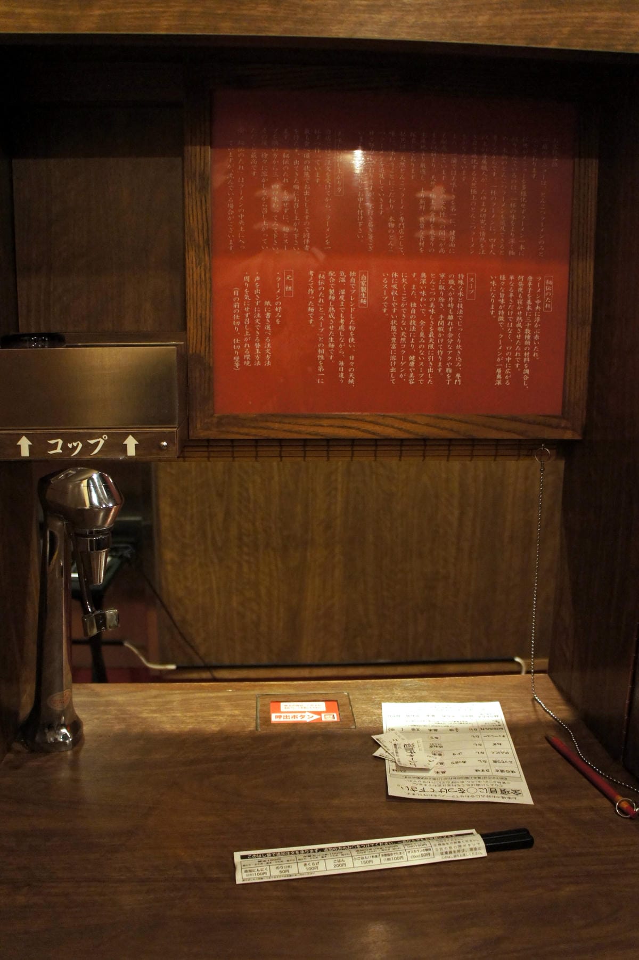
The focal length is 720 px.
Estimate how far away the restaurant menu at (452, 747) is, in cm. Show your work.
Edges: (382, 704), (532, 803)
Real size ≈ 17.5 cm
Size in pixels = √((532 − 382)² + (803 − 704)²) = 180 px
Depth = focal length × real size ÷ size in pixels = 720 × 17.5 ÷ 180 = 70.0 cm
